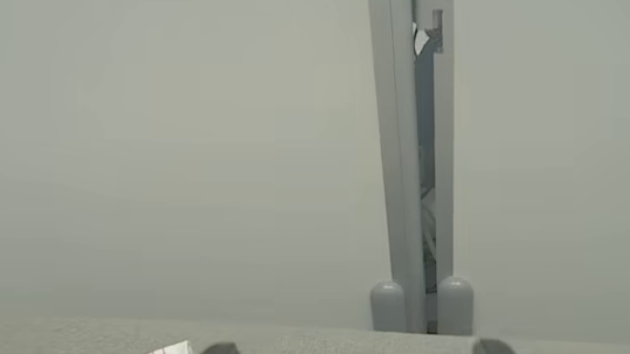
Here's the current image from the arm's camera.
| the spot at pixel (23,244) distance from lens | 0.737 metres |
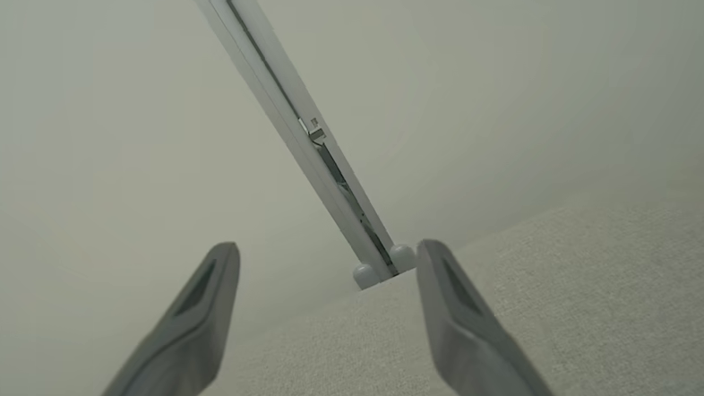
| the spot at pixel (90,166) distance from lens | 0.709 metres |
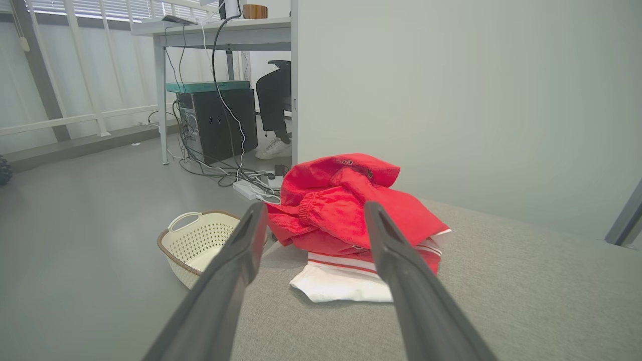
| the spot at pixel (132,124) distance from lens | 1.862 metres |
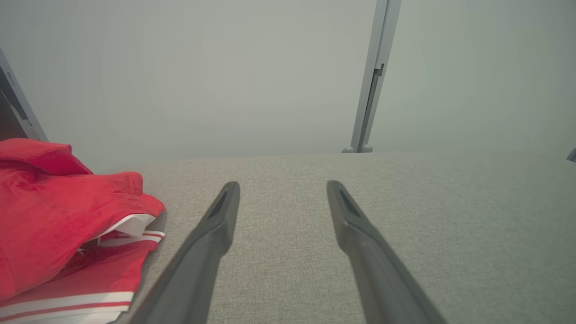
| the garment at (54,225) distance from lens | 0.159 metres |
